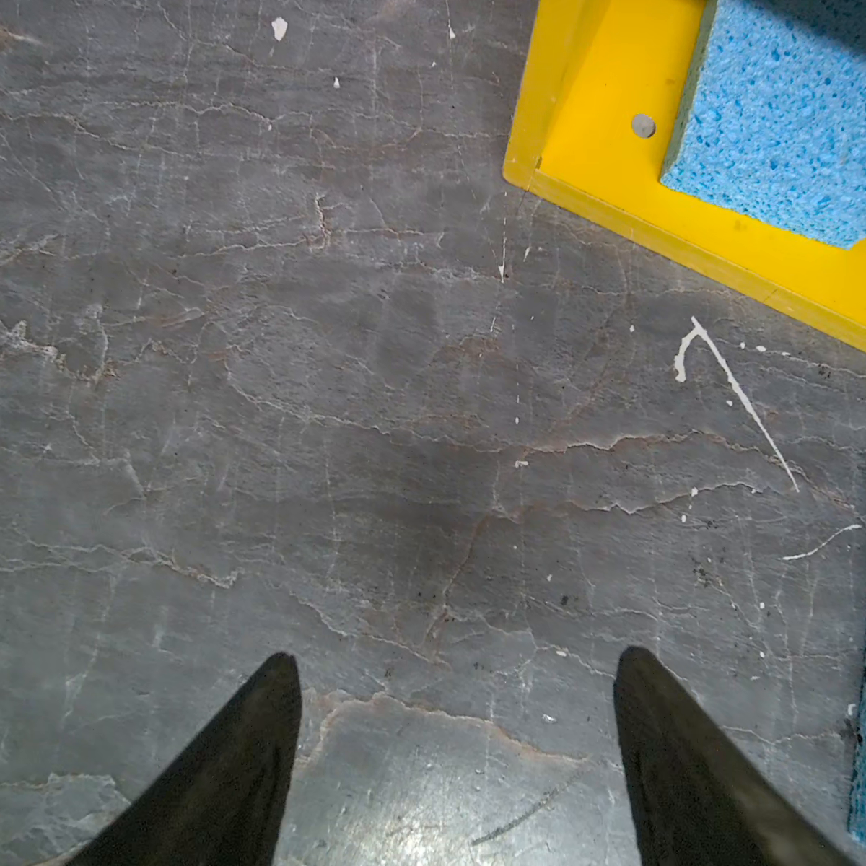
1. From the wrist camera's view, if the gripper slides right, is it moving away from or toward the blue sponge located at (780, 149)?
Toward
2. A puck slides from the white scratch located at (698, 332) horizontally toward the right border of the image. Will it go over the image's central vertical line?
No
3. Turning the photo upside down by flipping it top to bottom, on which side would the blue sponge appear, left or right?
Right
